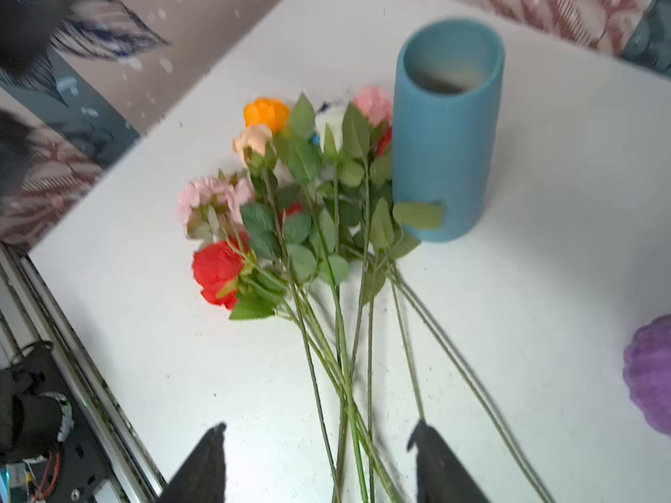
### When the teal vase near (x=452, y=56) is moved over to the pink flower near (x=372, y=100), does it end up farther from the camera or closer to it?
farther

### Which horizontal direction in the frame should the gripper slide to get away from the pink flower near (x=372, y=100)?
left

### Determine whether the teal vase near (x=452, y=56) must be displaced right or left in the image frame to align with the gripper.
left

